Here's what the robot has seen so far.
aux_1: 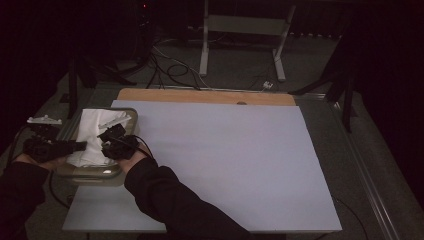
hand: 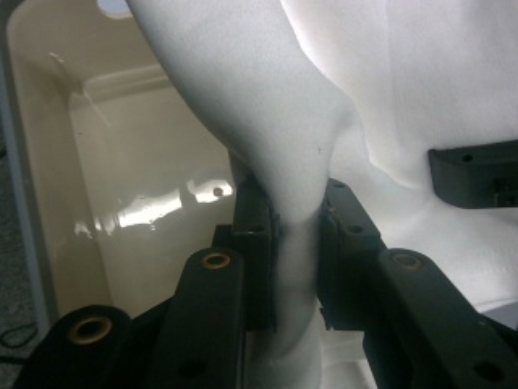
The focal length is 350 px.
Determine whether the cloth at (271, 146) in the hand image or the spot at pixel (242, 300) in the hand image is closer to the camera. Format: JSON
{"estimate": "spot at pixel (242, 300) in the hand image"}
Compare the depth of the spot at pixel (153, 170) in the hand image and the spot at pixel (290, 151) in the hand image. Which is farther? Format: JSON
{"estimate": "spot at pixel (153, 170) in the hand image"}
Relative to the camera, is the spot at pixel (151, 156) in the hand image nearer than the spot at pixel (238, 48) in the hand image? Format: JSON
{"estimate": false}
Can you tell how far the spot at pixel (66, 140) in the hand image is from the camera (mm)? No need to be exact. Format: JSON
{"estimate_mm": 240}
